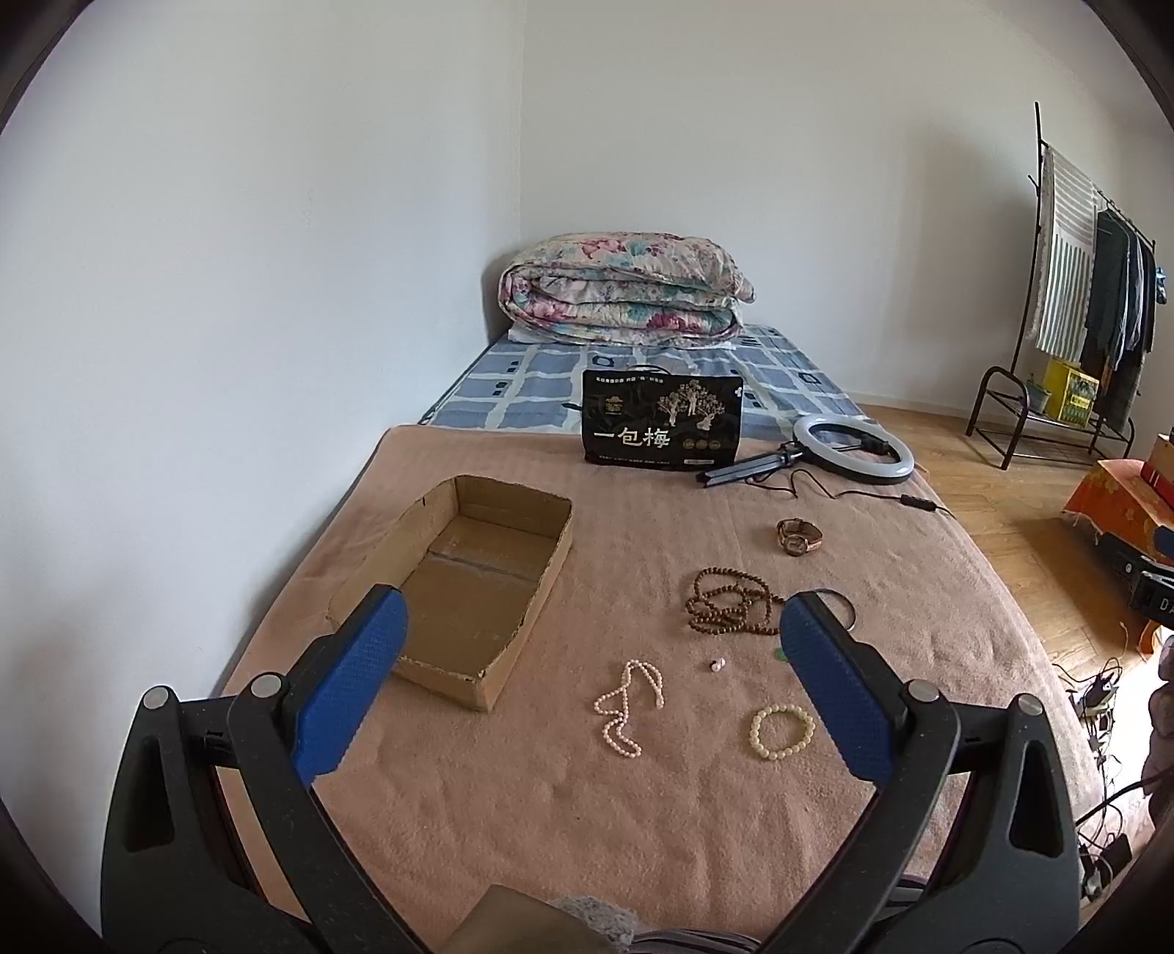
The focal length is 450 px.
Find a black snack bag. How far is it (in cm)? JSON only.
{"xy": [642, 419], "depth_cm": 66.3}
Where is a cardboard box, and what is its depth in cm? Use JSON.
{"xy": [475, 555], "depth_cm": 51.1}
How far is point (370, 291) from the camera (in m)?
0.639
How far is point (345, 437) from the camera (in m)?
0.616
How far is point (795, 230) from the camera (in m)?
1.487
